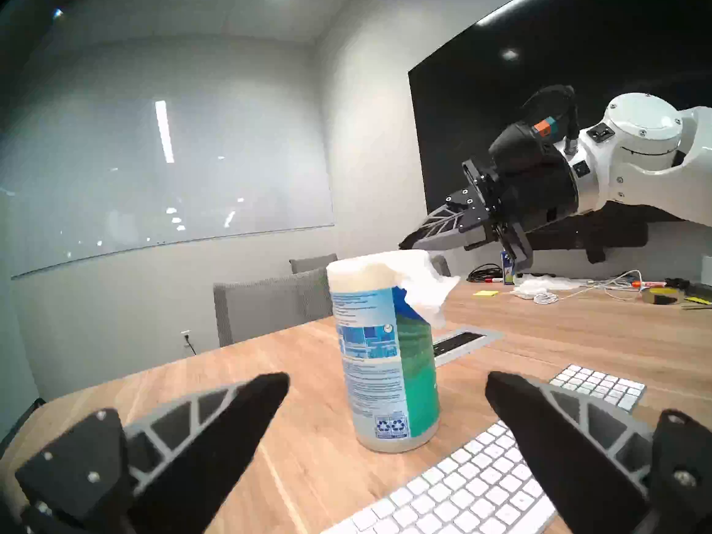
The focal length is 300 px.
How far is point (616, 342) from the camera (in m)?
0.508
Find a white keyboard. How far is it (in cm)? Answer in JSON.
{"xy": [619, 391], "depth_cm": 34.9}
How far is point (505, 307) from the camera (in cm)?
87.3
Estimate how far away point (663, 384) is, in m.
0.347
